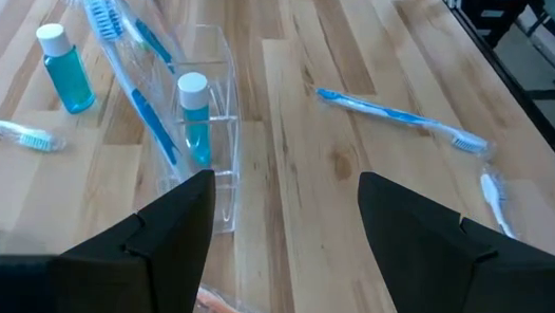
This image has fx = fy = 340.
A person stands in front of the camera, facing it. Which of their hands, left or right, is farther from the small blue bottle at <62, 61>?
left
If the photo were flipped horizontally, which side would the small blue bottle at <62, 61> be on, right or left?
right
